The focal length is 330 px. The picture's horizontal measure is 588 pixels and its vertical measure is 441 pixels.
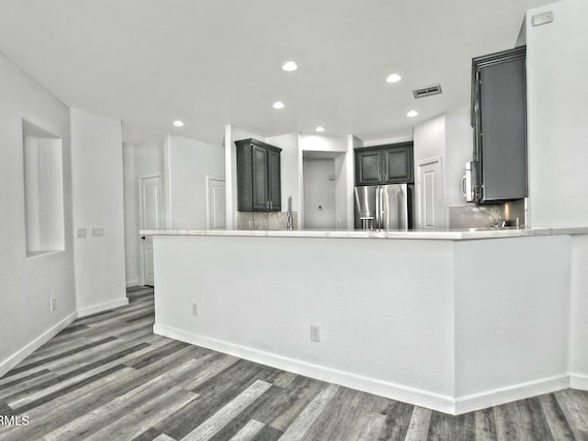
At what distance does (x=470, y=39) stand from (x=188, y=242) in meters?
2.90

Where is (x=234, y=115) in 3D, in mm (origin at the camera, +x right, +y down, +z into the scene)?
(-794, -1388, 4365)

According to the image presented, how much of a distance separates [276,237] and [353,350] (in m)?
0.97

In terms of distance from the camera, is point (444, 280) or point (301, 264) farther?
point (301, 264)

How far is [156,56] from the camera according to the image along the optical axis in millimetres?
2759

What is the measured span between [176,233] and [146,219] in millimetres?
3045

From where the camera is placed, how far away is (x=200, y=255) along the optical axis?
2999mm

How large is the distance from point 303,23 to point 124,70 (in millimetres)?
1714

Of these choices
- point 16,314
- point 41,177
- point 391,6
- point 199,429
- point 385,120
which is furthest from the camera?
point 385,120

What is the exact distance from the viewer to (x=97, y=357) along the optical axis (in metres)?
2.77

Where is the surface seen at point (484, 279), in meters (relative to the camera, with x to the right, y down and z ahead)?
(1.12, 0.35, 2.00)

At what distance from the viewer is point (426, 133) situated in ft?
15.8

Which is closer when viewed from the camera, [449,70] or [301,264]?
[301,264]

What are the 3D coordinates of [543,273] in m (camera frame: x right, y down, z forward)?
(1.58, 0.34, 2.17)

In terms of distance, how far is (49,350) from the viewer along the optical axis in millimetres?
2958

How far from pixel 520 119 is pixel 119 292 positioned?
4770 mm

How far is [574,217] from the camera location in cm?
225

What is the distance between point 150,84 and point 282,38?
1.54 meters

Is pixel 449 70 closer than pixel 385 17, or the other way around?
pixel 385 17

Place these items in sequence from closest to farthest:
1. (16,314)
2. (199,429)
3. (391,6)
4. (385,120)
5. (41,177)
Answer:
(199,429), (391,6), (16,314), (41,177), (385,120)

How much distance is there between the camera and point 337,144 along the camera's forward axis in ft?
18.3

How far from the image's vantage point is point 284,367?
2518 millimetres

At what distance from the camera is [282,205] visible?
5524 mm
